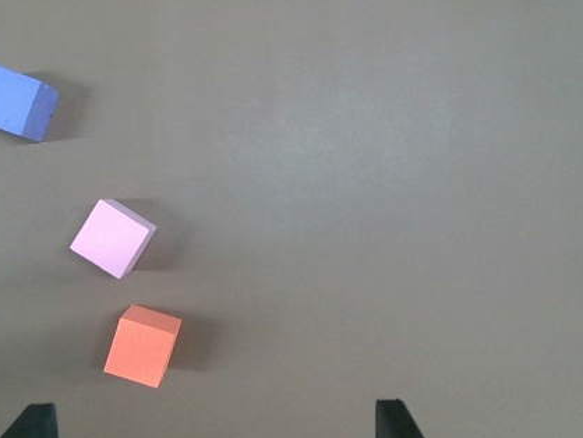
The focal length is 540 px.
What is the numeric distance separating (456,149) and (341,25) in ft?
0.631

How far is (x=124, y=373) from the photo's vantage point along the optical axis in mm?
550

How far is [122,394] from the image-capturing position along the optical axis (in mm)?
605

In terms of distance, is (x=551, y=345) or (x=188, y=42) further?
(x=551, y=345)

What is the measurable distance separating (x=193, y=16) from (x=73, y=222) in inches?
10.58

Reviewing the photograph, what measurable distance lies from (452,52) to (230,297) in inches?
14.77

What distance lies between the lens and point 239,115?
1.982 feet

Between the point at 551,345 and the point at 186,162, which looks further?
the point at 551,345

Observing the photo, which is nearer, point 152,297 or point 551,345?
point 152,297

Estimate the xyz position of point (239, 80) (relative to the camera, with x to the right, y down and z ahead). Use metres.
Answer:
(-0.059, -0.156, 0.602)

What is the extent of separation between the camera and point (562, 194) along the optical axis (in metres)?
0.639

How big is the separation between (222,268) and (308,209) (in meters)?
0.118

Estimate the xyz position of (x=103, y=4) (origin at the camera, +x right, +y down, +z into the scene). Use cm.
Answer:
(-21.0, -24.0, 58.6)

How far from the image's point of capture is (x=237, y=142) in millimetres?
605

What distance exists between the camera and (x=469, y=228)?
0.631m

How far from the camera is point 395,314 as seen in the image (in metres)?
0.628

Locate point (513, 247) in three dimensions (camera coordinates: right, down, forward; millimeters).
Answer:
(254, 33, 636)

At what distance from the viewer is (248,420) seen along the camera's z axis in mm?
619

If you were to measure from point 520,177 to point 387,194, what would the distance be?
0.156 meters

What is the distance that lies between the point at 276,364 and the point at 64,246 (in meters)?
0.276

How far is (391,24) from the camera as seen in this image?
614 millimetres
